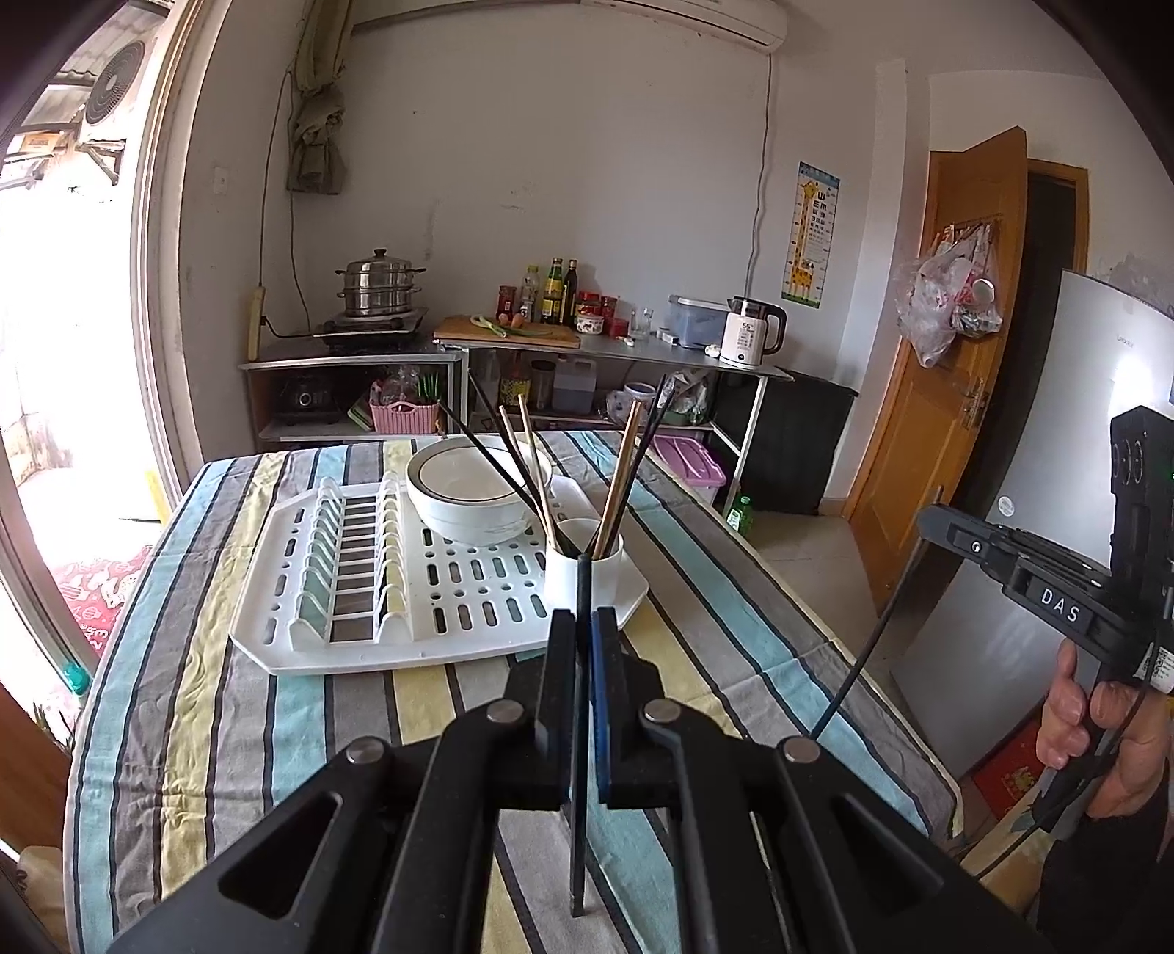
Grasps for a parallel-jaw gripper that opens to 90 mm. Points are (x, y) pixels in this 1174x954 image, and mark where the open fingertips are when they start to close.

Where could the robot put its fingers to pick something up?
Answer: [[280, 641], [333, 636]]

